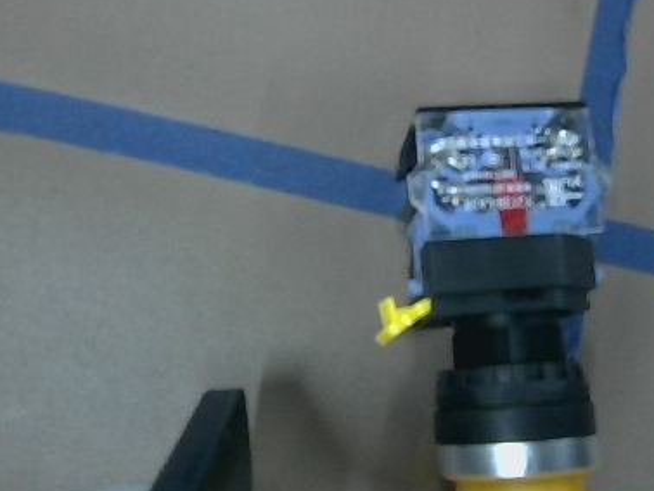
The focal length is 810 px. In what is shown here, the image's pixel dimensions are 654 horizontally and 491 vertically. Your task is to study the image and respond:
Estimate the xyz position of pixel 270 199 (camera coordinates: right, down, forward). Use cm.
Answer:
(-1.2, -1.0, 17.1)

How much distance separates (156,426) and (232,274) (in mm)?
33

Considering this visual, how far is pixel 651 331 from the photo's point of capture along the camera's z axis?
0.552 ft

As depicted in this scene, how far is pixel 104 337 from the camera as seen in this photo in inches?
6.56

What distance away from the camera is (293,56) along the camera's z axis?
0.574 feet

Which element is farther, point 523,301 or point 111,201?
point 111,201

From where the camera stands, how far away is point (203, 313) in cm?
16.7

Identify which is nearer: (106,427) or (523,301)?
(523,301)

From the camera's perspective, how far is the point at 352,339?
167mm

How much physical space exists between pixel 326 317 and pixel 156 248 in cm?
3.7

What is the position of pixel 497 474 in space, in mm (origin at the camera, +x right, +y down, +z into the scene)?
(29, 39, 137)

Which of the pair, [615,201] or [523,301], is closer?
[523,301]

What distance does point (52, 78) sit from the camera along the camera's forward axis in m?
0.173

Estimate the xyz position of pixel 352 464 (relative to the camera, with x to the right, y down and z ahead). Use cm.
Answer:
(0.5, 4.4, 16.4)

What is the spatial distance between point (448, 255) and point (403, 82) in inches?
1.98

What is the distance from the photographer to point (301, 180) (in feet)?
0.562

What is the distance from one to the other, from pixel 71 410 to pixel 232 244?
0.146 feet

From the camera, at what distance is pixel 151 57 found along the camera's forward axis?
0.572 ft

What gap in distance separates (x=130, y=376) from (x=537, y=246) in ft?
0.275

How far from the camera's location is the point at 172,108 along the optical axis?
0.173m
